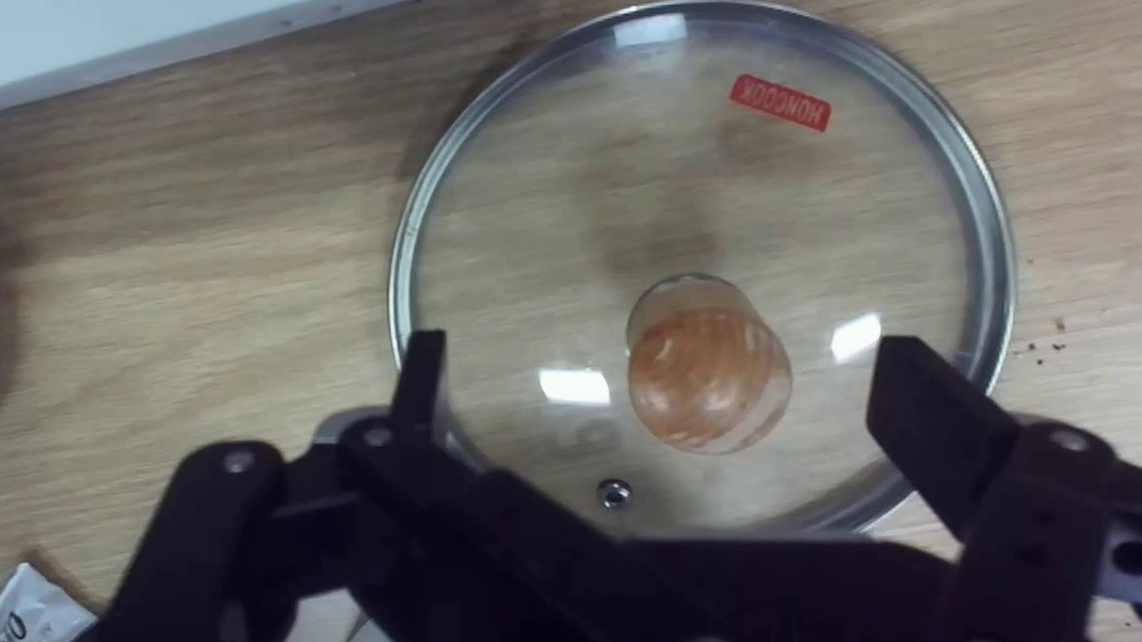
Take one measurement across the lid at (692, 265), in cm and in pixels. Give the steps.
Physical size ≈ 17.4 cm
Edges: (393, 273), (1013, 258)
Size in pixels = sqrt((1013 - 393)^2 + (273 - 258)^2) = 620 px
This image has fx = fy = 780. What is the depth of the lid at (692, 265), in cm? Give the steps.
Distance from the camera = focal length * physical size / size in pixels = 780 * 17.4 / 620 = 21.9 cm
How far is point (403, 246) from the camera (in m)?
0.229
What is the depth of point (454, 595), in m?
0.096
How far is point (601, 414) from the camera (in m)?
0.243
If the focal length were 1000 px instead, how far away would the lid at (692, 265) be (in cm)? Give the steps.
Distance from the camera = focal length * physical size / size in pixels = 1000 * 17.4 / 620 = 28.1 cm
